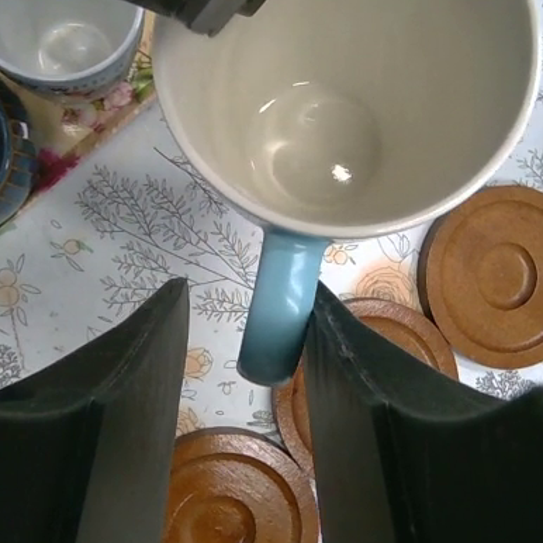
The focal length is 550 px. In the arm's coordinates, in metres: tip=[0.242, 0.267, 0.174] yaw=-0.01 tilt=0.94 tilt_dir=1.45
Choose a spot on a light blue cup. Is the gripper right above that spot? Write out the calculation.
Light blue cup: pixel (346, 113)
Going straight down, the gripper lands at: (243, 292)
Gap right in the image ≈ 0.036 m
Gap up in the image ≈ 0.055 m
Image right, in the arm's axes = (cos(yaw), sin(yaw)) = (cos(-0.01), sin(-0.01)) = (1.000, -0.010)
Image up, in the arm's axes = (-sin(yaw), cos(yaw)) = (0.010, 1.000)
Move = gap right × image right + gap up × image up = 0.036 × (1.000, -0.010) + 0.055 × (0.010, 1.000) = (0.037, 0.055) m
Target = tip + move = (0.242, 0.267) + (0.037, 0.055) = (0.279, 0.322) m
Distance to move = √(0.037² + 0.055²) = 0.066 m
Lined up (within 0.02 m)? 0.066 ≥ 0.02, so no
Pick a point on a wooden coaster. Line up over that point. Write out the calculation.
Wooden coaster: pixel (505, 263)
Going straight down, the gripper lands at: (243, 292)
Gap right in the image ≈ 0.183 m
Gap up in the image ≈ 0.005 m
Image right, in the arm's axes = (cos(yaw), sin(yaw)) = (cos(-0.01), sin(-0.01)) = (1.000, -0.010)
Image up, in the arm's axes = (-sin(yaw), cos(yaw)) = (0.010, 1.000)
Move = gap right × image right + gap up × image up = 0.183 × (1.000, -0.010) + 0.005 × (0.010, 1.000) = (0.183, 0.003) m
Target = tip + move = (0.242, 0.267) + (0.183, 0.003) = (0.425, 0.270) m
Distance to move = √(0.183² + 0.003²) = 0.183 m
Already lined up (within 0.02 m)? 0.183 ≥ 0.02, so no
